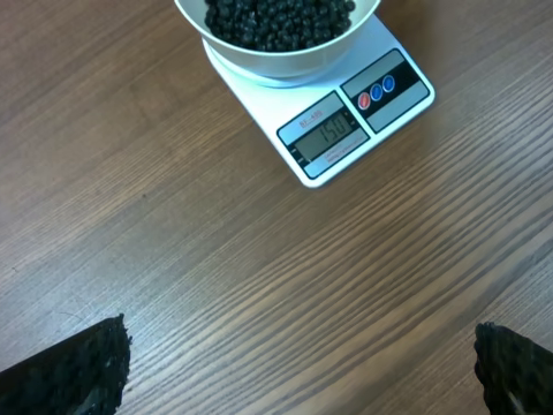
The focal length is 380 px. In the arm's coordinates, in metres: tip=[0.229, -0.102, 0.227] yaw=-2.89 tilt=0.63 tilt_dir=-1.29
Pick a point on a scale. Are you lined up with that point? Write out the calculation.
Scale: at (326, 114)
Going straight down, the gripper lands at: (314, 294)
Gap right in the picture ≈ 0.009 m
Gap up in the picture ≈ 0.159 m
Picture right, in the arm's axes = (cos(yaw), sin(yaw)) = (cos(-2.89), sin(-2.89)) = (-0.969, -0.249)
Picture up, in the arm's axes = (-sin(yaw), cos(yaw)) = (0.249, -0.969)
Move = gap right × picture right + gap up × picture up = 0.009 × (-0.969, -0.249) + 0.159 × (0.249, -0.969) = (0.031, -0.156) m
New position = tip + move = (0.229, -0.102) + (0.031, -0.156) = (0.260, -0.258) m
Distance to move = √(0.031² + (-0.156)²) = 0.159 m
Lined up (within 0.02 m)? 0.159 ≥ 0.02, so no
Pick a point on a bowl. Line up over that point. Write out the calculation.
Bowl: at (278, 65)
Going straight down, the gripper lands at: (314, 294)
Gap right in the picture ≈ -0.028 m
Gap up in the picture ≈ 0.167 m
Picture right, in the arm's axes = (cos(yaw), sin(yaw)) = (cos(-2.89), sin(-2.89)) = (-0.969, -0.249)
Picture up, in the arm's axes = (-sin(yaw), cos(yaw)) = (0.249, -0.969)
Move = gap right × picture right + gap up × picture up = -0.028 × (-0.969, -0.249) + 0.167 × (0.249, -0.969) = (0.069, -0.155) m
New position = tip + move = (0.229, -0.102) + (0.069, -0.155) = (0.298, -0.257) m
Distance to move = √(0.069² + (-0.155)²) = 0.170 m
Lined up already (within 0.02 m)? 0.170 ≥ 0.02, so no
